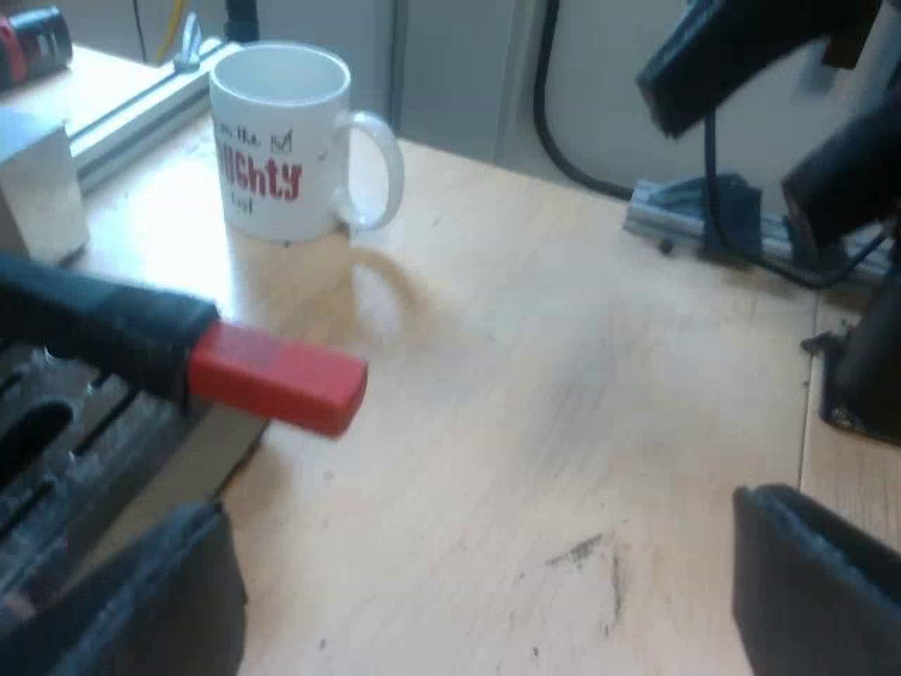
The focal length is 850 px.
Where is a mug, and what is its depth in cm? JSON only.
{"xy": [286, 141], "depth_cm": 48.7}
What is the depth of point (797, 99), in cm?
130.4
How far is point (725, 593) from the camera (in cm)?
37.7
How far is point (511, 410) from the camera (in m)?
0.446
